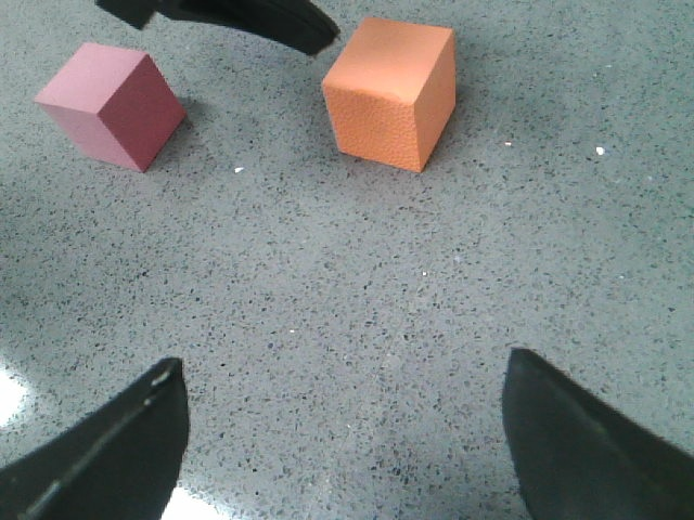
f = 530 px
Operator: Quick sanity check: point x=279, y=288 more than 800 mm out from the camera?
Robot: No
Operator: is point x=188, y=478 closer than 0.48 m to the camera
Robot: Yes
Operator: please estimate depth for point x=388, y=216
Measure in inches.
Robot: Estimated at 13.0 in.
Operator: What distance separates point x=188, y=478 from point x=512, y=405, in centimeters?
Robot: About 21.3 cm.
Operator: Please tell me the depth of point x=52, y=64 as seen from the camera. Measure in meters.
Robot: Approximately 0.481 m.
